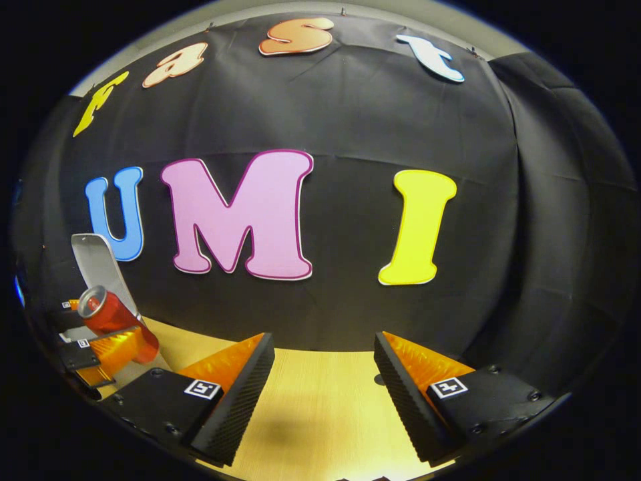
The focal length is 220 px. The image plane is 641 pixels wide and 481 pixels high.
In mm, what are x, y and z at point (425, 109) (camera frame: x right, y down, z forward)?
(241, -342, 353)

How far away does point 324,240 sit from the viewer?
0.441 metres

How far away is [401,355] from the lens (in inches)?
3.97

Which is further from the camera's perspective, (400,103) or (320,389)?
(320,389)

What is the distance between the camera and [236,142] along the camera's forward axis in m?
0.370

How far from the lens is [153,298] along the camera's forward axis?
522 mm

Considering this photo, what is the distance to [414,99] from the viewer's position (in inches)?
13.62

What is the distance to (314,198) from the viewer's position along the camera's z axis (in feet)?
1.350

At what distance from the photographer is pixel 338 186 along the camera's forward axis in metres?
0.405

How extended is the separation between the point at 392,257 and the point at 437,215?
153 millimetres

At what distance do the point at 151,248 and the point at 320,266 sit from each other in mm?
463

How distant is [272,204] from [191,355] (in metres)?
0.606

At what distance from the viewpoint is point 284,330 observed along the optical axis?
0.554 m

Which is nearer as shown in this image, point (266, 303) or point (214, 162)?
point (214, 162)

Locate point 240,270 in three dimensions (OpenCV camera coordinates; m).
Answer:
(-0.185, 0.078, 0.466)

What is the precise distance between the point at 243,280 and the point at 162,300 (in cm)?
35.5

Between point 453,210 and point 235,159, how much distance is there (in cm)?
49.7

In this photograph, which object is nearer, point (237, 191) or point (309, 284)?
point (237, 191)

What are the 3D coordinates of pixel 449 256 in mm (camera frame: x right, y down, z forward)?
(322, 44, 461)

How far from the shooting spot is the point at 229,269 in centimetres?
46.4

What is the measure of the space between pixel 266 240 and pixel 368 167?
26.9 centimetres
